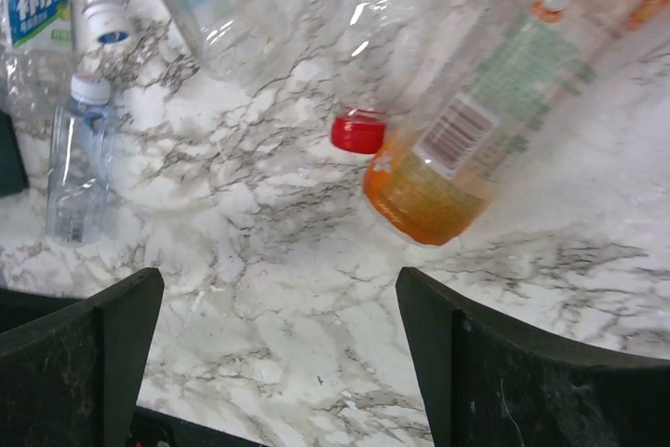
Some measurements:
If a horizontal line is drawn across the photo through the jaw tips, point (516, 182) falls above it.
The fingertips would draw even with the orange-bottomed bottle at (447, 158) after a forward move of 6 centimetres.
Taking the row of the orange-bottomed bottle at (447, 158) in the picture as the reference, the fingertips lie below it.
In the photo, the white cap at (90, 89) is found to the left of the gripper.
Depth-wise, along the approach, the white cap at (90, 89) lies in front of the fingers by 24 centimetres.
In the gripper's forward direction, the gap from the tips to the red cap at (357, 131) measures 10 centimetres.
